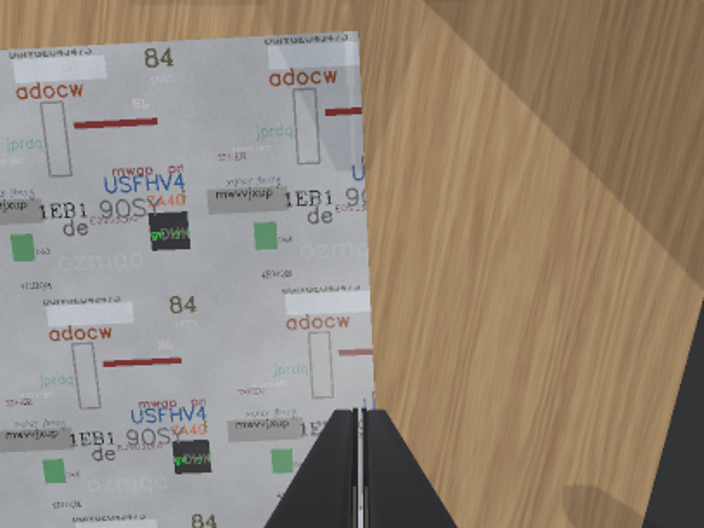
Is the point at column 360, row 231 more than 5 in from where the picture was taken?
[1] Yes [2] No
[1] Yes
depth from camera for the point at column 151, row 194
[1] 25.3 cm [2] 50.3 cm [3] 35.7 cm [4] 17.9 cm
[1] 25.3 cm
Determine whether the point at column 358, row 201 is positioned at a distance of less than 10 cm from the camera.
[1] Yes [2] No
[2] No
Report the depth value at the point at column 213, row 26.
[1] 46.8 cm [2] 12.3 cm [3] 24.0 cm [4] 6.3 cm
[3] 24.0 cm
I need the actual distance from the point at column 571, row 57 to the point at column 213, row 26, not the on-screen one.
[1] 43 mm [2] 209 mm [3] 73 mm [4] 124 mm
[4] 124 mm
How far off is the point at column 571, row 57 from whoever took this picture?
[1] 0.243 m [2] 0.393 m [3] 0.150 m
[1] 0.243 m
